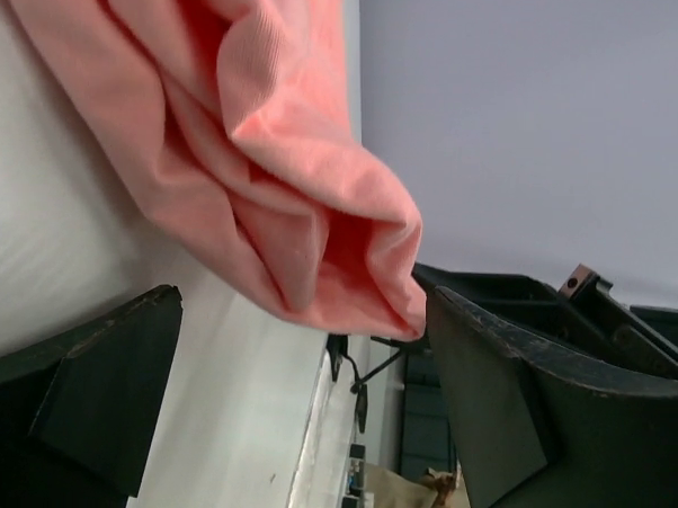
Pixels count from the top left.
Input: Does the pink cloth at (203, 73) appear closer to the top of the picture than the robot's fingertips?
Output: Yes.
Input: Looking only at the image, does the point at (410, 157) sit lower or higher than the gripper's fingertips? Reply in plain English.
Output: In the image, the point at (410, 157) appears higher than the gripper's fingertips.
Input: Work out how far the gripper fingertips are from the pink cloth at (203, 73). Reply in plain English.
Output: The pink cloth at (203, 73) sits 0.077 metres from the gripper's fingertips.
